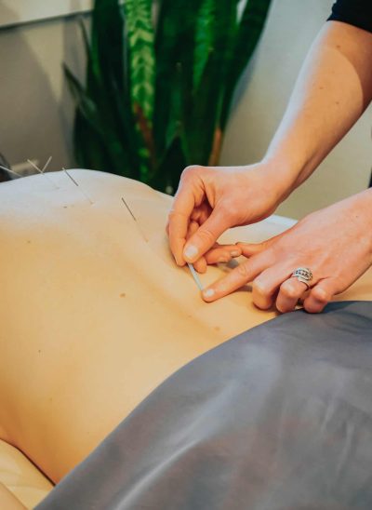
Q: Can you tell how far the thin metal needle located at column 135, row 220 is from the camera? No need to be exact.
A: 1.02 m
